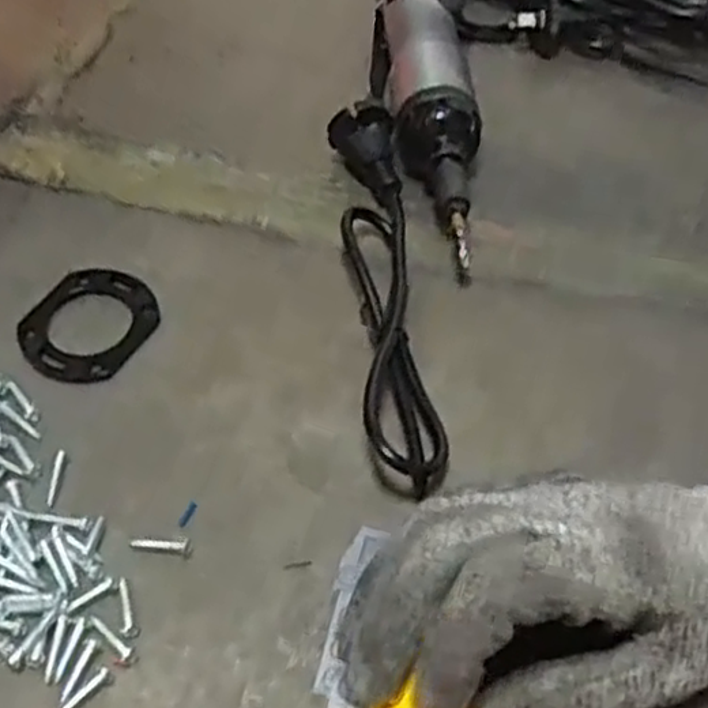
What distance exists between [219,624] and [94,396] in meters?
0.113

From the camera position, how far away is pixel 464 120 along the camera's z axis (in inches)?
18.28

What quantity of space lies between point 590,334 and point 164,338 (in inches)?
7.20

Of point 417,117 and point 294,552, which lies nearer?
point 294,552

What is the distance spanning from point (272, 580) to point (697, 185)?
0.293 meters

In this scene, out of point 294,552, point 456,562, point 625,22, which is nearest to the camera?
point 456,562

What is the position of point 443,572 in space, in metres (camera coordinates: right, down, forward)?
(0.025, 0.062, 0.268)

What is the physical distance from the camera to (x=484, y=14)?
0.569 m

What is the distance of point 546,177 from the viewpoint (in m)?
0.483

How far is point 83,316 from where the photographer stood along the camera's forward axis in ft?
1.355

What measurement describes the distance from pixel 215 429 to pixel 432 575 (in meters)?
0.140

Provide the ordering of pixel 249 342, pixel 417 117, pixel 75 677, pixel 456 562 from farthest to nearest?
pixel 417 117
pixel 249 342
pixel 75 677
pixel 456 562

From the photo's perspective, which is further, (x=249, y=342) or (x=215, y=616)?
(x=249, y=342)

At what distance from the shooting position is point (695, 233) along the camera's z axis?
1.463ft

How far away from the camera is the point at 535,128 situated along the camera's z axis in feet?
1.672

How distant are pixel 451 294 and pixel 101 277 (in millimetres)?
154

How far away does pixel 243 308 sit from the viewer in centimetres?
41.8

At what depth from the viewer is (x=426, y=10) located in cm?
50.6

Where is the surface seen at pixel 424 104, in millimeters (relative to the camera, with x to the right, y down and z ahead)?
(33, -117, 455)

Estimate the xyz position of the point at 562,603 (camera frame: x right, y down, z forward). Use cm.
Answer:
(5.6, 6.7, 25.4)

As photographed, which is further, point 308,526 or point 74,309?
point 74,309

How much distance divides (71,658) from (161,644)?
0.030m

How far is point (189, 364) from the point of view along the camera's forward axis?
403mm
